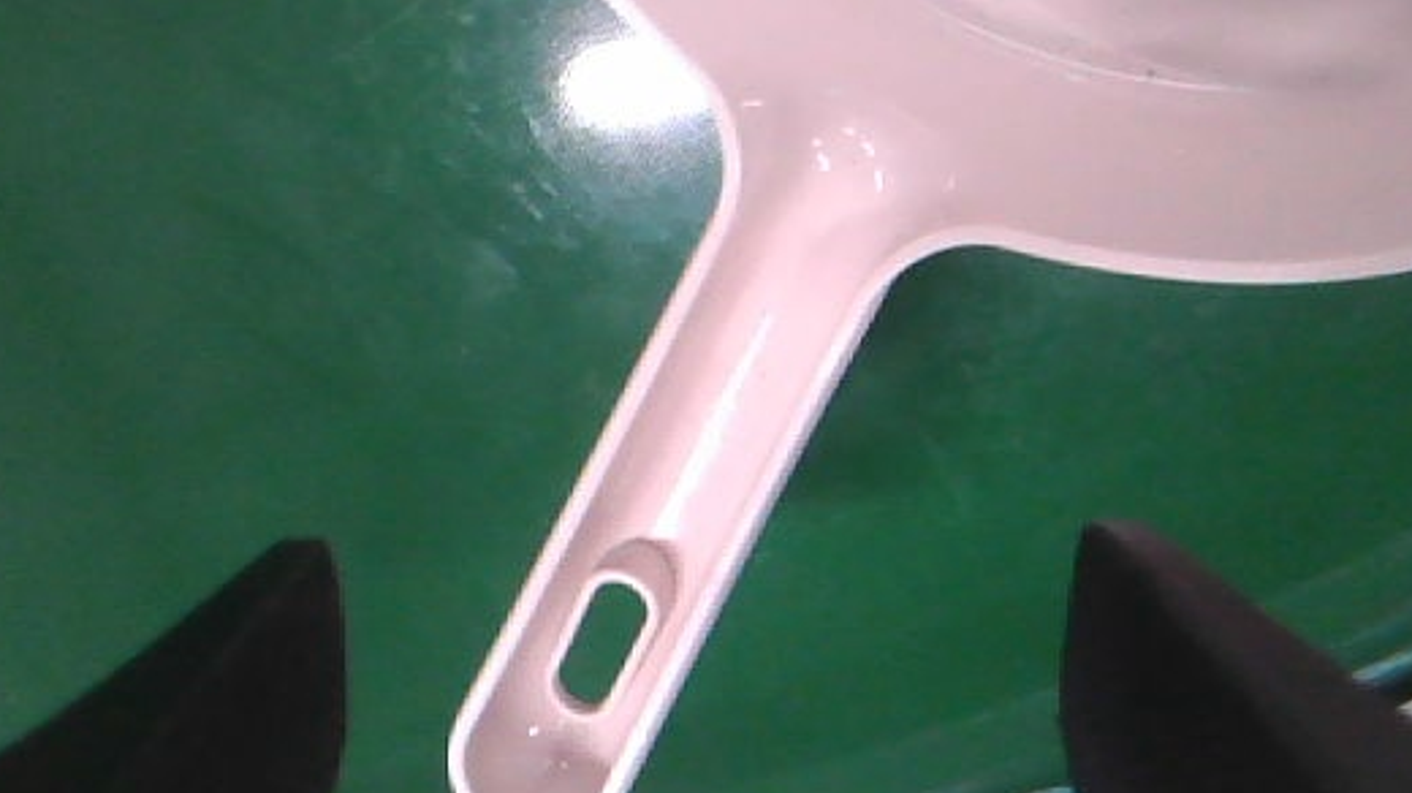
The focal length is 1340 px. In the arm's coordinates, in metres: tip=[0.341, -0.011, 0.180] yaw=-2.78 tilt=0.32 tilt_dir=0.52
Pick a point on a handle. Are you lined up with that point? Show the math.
Handle: pixel (802, 251)
Where the gripper would land: (884, 258)
Gap right in the image ≈ -0.014 m
Gap up in the image ≈ -0.003 m
Image right, in the arm's axes = (cos(yaw), sin(yaw)) = (cos(-2.78), sin(-2.78)) = (-0.935, -0.354)
Image up, in the arm's axes = (-sin(yaw), cos(yaw)) = (0.354, -0.935)
Move = gap right · image right + gap up · image up = -0.014 · (-0.935, -0.354) + (-0.003) · (0.354, -0.935) = (0.012, 0.008) m
New position = tip + move = (0.341, -0.011) + (0.012, 0.008) = (0.353, -0.003) m
Distance to move = √(0.012² + 0.008²) = 0.014 m
Lined up (within 0.02 m)? 0.014 < 0.02, so yes
